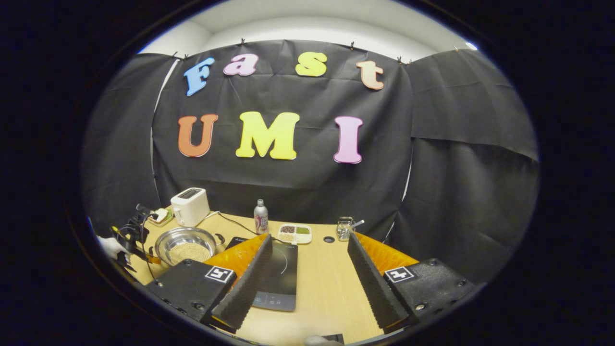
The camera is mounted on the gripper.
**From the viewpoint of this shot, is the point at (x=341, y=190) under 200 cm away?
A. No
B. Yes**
B. Yes

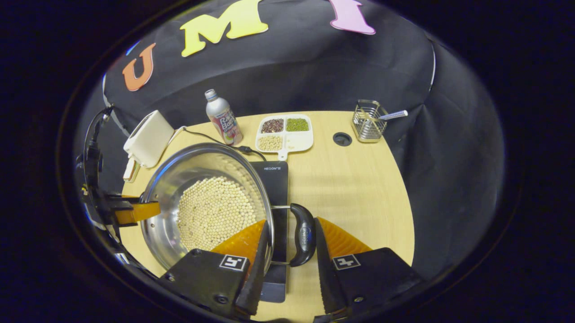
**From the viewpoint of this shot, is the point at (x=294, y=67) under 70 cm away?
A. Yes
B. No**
A. Yes

